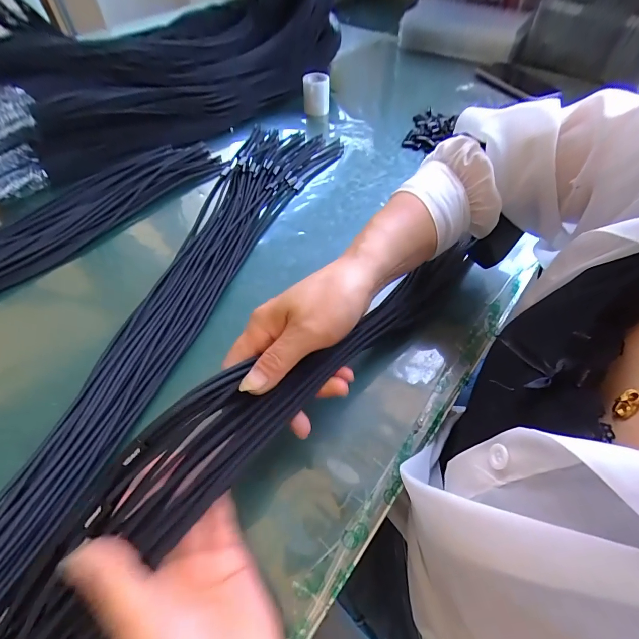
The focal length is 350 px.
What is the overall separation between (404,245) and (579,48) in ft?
2.754

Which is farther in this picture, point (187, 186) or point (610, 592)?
point (187, 186)

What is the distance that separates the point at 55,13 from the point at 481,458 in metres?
2.160

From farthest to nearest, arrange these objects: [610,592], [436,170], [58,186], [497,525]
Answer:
[58,186], [436,170], [497,525], [610,592]

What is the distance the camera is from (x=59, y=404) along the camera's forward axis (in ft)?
1.002

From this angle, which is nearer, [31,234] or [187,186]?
[31,234]

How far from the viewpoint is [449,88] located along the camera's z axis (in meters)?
0.718

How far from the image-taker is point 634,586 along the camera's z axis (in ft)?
0.364

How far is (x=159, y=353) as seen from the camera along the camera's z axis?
333 millimetres

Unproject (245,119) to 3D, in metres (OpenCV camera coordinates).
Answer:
(-0.133, -0.362, 0.637)

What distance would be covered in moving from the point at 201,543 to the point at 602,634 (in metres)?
0.203

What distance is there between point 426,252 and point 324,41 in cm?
68.2

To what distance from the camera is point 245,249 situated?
41.8cm

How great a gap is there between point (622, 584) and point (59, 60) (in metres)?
0.769

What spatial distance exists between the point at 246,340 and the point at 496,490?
0.551 ft

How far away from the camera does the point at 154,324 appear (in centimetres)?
34.9

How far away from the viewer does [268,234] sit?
0.435 meters

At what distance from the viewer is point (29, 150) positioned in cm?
47.1

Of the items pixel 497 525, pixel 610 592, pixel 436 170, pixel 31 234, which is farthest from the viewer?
pixel 31 234

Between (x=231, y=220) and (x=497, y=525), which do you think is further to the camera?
(x=231, y=220)

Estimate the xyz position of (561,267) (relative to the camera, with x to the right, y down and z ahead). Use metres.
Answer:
(0.176, -0.038, 0.256)

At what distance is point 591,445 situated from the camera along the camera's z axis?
0.444ft

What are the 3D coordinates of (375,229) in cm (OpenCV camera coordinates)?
(4.2, -6.7, 26.3)
